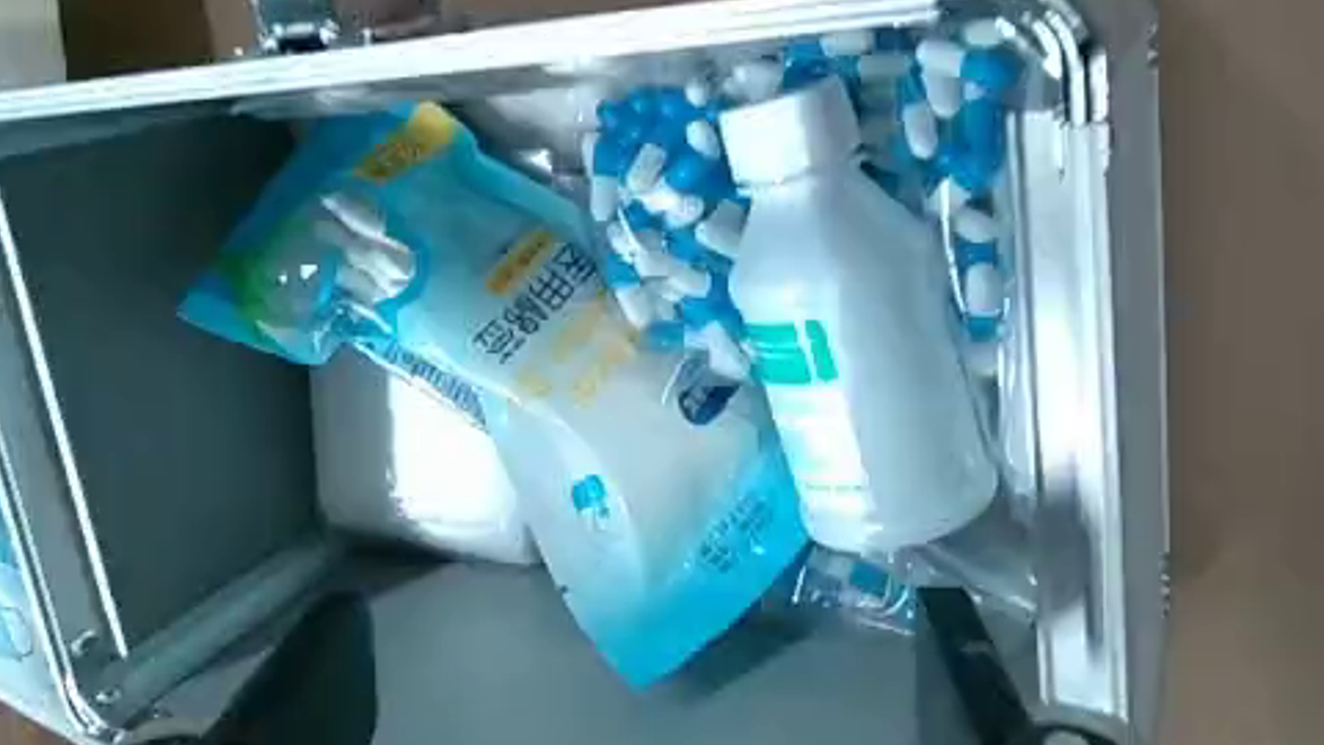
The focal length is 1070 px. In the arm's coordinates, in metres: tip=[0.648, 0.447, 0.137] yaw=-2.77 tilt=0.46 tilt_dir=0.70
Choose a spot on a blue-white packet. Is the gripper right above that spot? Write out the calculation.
Blue-white packet: pixel (395, 244)
Going straight down, the gripper lands at: (828, 409)
Gap right in the picture ≈ -0.114 m
Gap up in the picture ≈ 0.023 m
Picture right, in the arm's axes = (cos(yaw), sin(yaw)) = (cos(-2.77), sin(-2.77)) = (-0.932, -0.363)
Picture up, in the arm's axes = (-sin(yaw), cos(yaw)) = (0.363, -0.932)
Move = gap right * picture right + gap up * picture up = -0.114 * (-0.932, -0.363) + 0.023 * (0.363, -0.932) = (0.115, 0.020) m
Goal = tip + move = (0.648, 0.447) + (0.115, 0.020) = (0.763, 0.467) m
Distance to move = sqrt(0.115^2 + 0.020^2) = 0.117 m
Lined up (within 0.02 m)? 0.117 >= 0.02, so no
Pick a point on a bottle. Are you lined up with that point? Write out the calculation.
Bottle: pixel (837, 280)
Going straight down, the gripper lands at: (828, 409)
Gap right in the picture ≈ 0.000 m
Gap up in the picture ≈ 0.028 m
Picture right, in the arm's axes = (cos(yaw), sin(yaw)) = (cos(-2.77), sin(-2.77)) = (-0.932, -0.363)
Picture up, in the arm's axes = (-sin(yaw), cos(yaw)) = (0.363, -0.932)
Move = gap right * picture right + gap up * picture up = 0.000 * (-0.932, -0.363) + 0.028 * (0.363, -0.932) = (0.010, -0.026) m
Goal = tip + move = (0.648, 0.447) + (0.010, -0.026) = (0.658, 0.421) m
Distance to move = sqrt(0.010^2 + (-0.026)^2) = 0.028 m
Lined up (within 0.02 m)? 0.028 >= 0.02, so no
